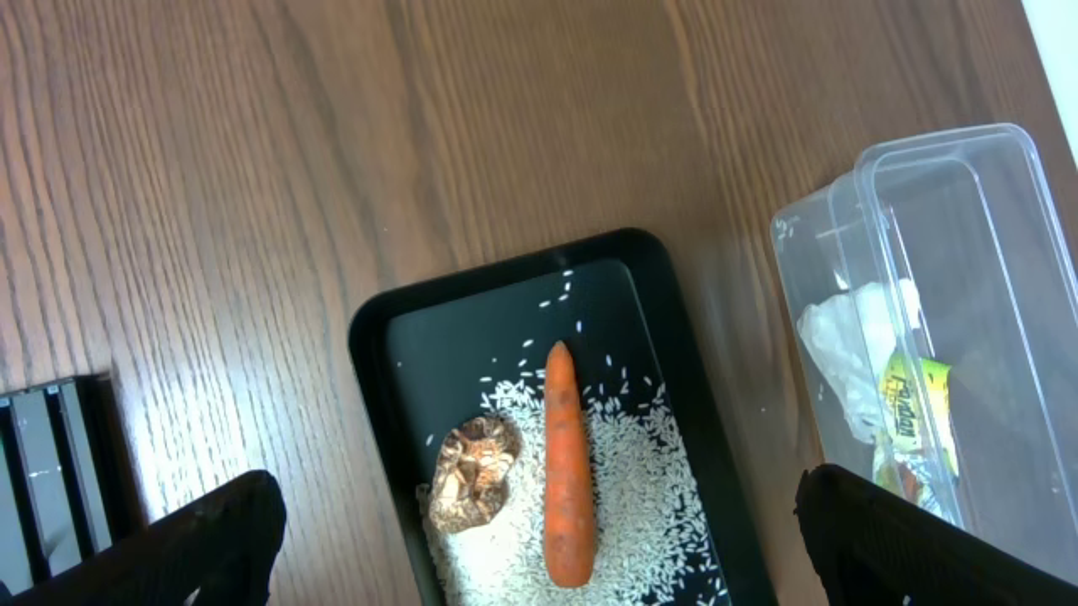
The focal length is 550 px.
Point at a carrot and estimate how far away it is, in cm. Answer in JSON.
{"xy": [570, 507], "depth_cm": 30.5}
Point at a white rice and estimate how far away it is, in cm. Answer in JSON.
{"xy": [649, 512], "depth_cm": 33.9}
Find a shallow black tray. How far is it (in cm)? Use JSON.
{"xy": [455, 322], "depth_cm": 32.6}
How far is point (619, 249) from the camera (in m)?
0.343
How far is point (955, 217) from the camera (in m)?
0.367
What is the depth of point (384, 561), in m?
0.304
